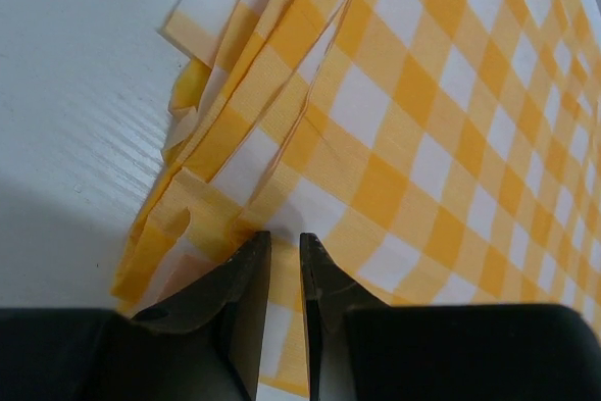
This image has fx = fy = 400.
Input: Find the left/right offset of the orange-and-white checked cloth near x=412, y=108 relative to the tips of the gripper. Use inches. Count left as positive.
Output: -2.1
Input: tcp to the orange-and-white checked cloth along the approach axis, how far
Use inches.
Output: 2.4
